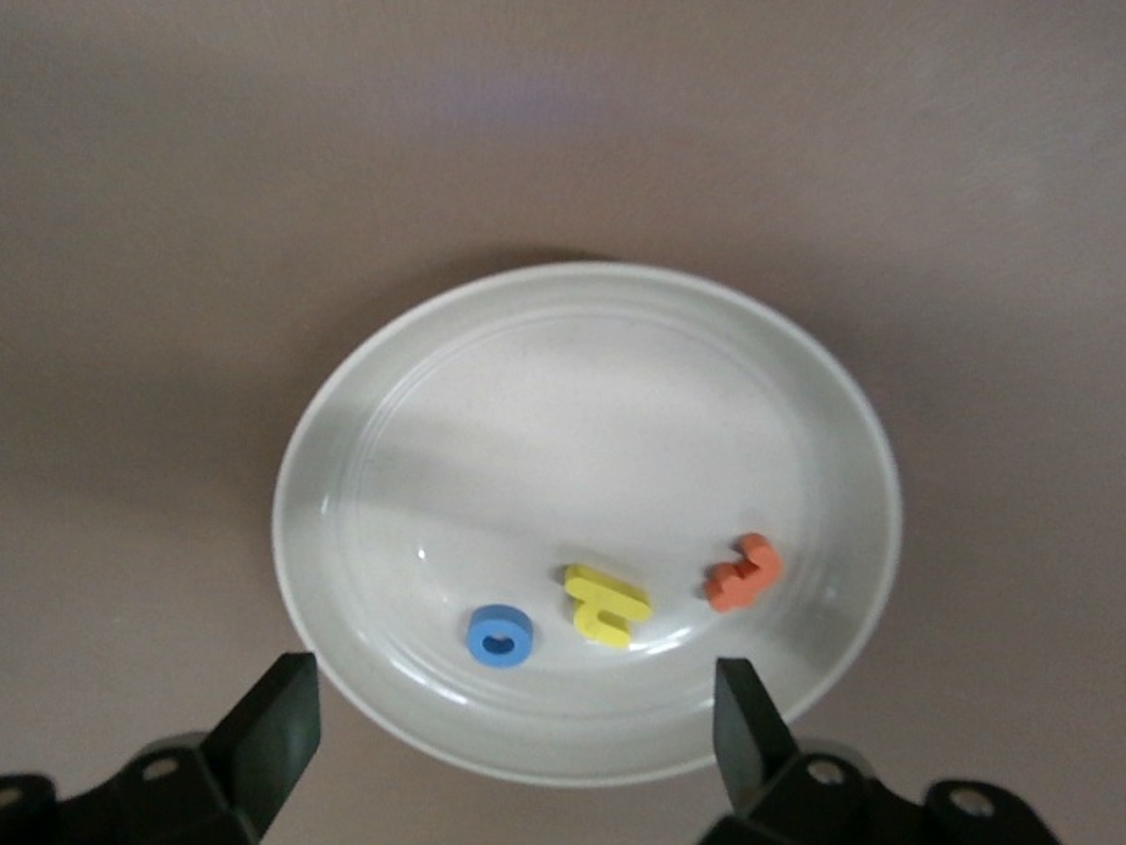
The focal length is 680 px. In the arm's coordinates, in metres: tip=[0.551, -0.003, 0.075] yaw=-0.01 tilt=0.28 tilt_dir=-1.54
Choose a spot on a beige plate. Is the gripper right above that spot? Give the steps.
Beige plate: pixel (581, 379)
Where the gripper would land: (530, 510)
Offset right in the image ≈ 0.019 m
Offset up in the image ≈ 0.048 m
Image right, in the arm's axes = (cos(yaw), sin(yaw)) = (cos(-0.01), sin(-0.01)) = (1.000, -0.010)
Image up, in the arm's axes = (-sin(yaw), cos(yaw)) = (0.010, 1.000)
Move = offset right * image right + offset up * image up = 0.019 * (1.000, -0.010) + 0.048 * (0.010, 1.000) = (0.019, 0.048) m
New position = tip + move = (0.551, -0.003) + (0.019, 0.048) = (0.570, 0.045) m
Distance to move = sqrt(0.019^2 + 0.048^2) = 0.052 m
Lined up (within 0.02 m)? 0.052 >= 0.02, so no
